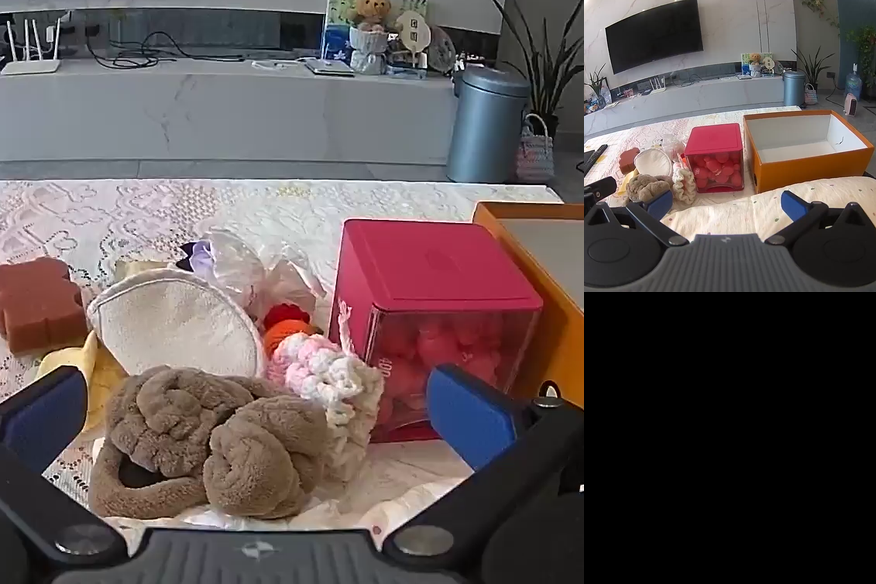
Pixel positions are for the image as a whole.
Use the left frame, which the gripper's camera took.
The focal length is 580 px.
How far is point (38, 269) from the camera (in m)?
0.493
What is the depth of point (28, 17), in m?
1.803
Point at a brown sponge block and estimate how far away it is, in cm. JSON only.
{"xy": [38, 301], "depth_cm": 44.4}
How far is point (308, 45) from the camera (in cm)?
202.2
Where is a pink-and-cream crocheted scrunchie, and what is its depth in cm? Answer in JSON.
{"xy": [327, 376], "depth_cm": 34.3}
